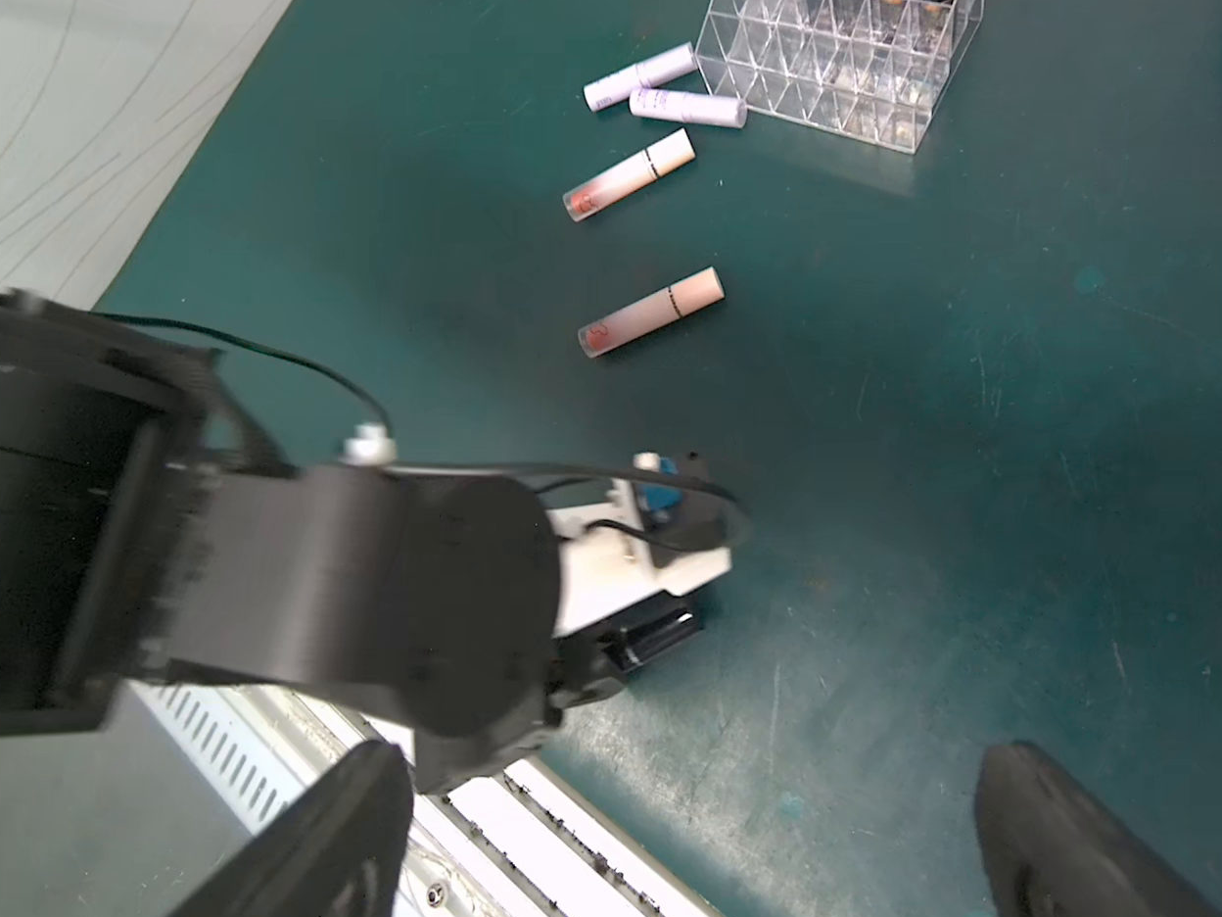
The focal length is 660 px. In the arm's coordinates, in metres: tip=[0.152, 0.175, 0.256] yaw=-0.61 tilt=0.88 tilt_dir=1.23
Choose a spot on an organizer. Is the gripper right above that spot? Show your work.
Organizer: pixel (825, 31)
Going straight down, the gripper lands at: (840, 714)
Gap right in the image ≈ 0.022 m (measured parallel to the ground, though from here the point appears left of the landing spot)
Gap up in the image ≈ 0.358 m
Image right, in the arm's axes = (cos(yaw), sin(yaw)) = (cos(-0.61), sin(-0.61)) = (0.820, -0.573)
Image up, in the arm's axes = (-sin(yaw), cos(yaw)) = (0.573, 0.820)
Move = gap right × image right + gap up × image up = 0.022 × (0.820, -0.573) + 0.358 × (0.573, 0.820) = (0.223, 0.281) m
New position = tip + move = (0.152, 0.175) + (0.223, 0.281) = (0.375, 0.456) m
Distance to move = √(0.223² + 0.281²) = 0.359 m
Lined up (within 0.02 m)? 0.359 ≥ 0.02, so no
